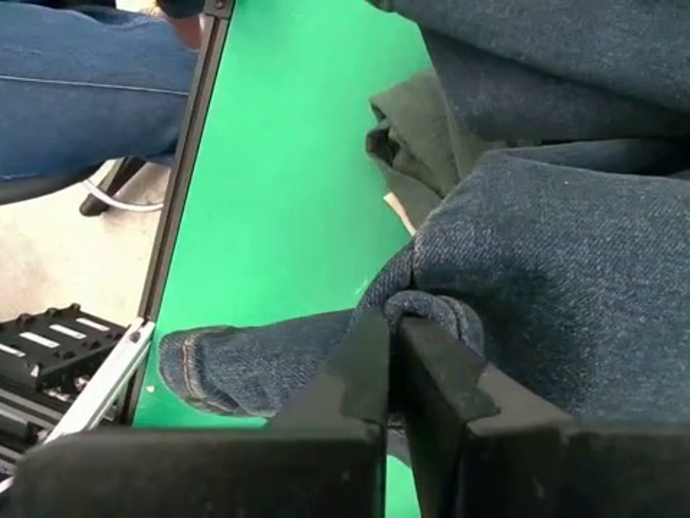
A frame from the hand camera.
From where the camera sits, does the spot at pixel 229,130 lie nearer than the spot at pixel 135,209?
Yes.
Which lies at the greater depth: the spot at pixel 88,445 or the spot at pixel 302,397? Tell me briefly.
The spot at pixel 302,397 is deeper.
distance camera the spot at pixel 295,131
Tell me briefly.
Around 39.6 centimetres.
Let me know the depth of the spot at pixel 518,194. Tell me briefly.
About 12.9 centimetres.
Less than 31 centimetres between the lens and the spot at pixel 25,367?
No.
